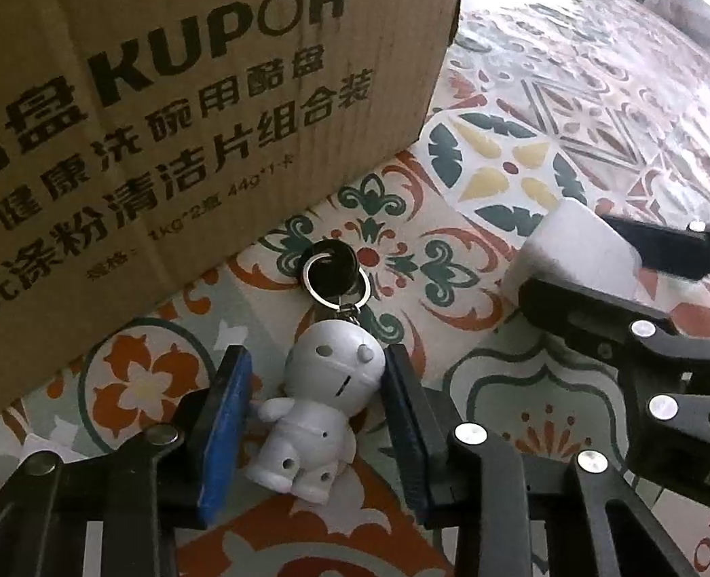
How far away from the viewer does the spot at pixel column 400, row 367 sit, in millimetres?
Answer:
107
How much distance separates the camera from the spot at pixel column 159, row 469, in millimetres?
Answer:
69
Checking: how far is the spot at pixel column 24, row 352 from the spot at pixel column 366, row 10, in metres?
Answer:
0.140
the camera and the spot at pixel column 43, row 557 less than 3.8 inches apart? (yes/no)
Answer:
yes
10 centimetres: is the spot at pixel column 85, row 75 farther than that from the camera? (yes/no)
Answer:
no
